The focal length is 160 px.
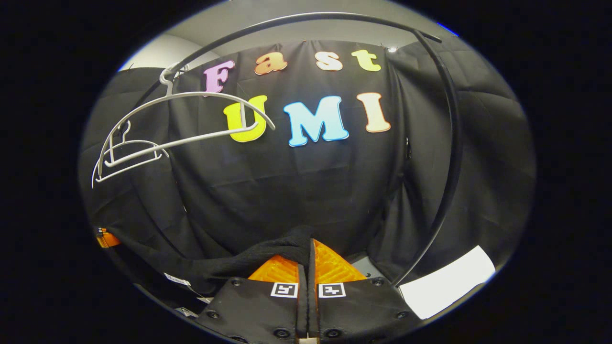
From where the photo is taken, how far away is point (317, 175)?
1.028m

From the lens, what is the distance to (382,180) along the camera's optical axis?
1084mm

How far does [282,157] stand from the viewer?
1.002m

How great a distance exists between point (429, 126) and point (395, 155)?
38.0 centimetres

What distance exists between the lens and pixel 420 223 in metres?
0.798

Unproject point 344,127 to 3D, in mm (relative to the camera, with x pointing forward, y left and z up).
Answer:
(965, -256, 371)

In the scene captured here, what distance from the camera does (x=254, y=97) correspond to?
2.935 feet

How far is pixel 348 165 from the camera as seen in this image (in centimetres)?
102.4

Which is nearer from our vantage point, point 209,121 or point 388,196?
point 209,121

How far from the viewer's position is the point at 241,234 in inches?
42.64

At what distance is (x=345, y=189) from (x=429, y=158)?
2.091ft

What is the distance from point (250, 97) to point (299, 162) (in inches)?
25.30

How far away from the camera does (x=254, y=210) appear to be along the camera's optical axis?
1.047 m

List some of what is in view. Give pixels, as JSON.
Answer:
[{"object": "rail", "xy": [455, 143]}]

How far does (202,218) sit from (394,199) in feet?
5.245

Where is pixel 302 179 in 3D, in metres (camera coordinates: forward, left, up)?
(1.031, 0.031, -0.028)

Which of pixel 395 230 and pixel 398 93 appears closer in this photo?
pixel 398 93

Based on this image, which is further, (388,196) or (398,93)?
(388,196)
